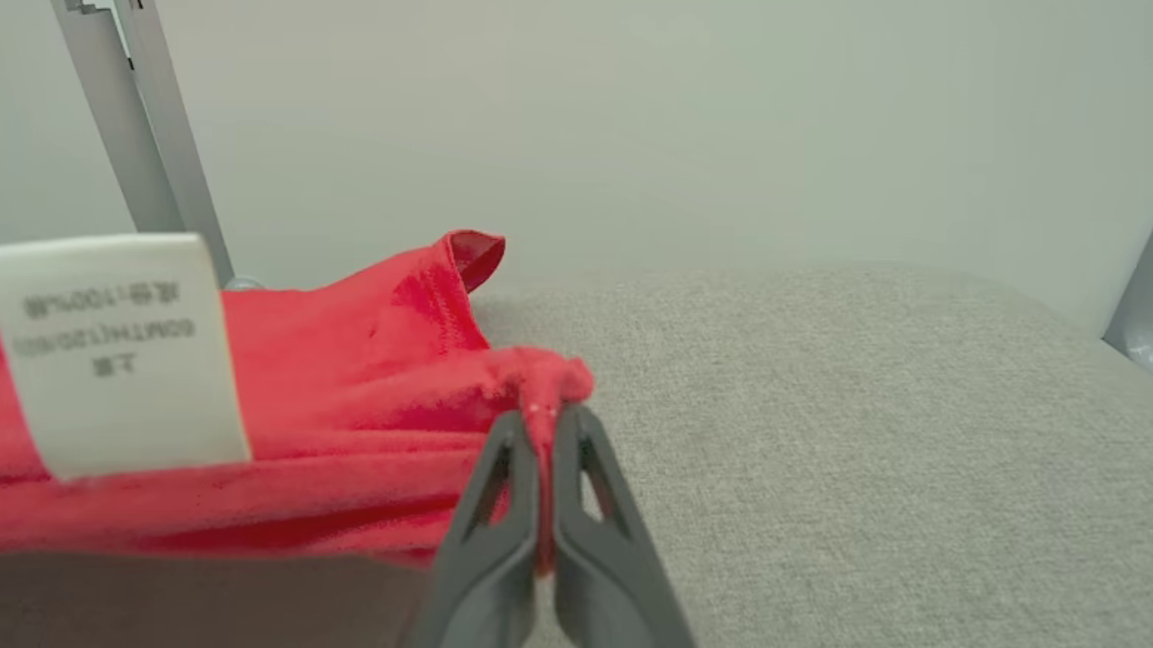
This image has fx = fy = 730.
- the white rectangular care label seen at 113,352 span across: 2.7 cm.
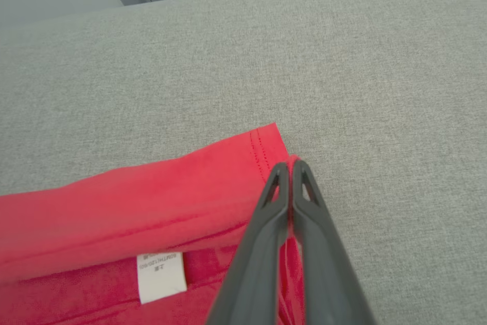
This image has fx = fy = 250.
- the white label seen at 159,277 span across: 2.8 cm.
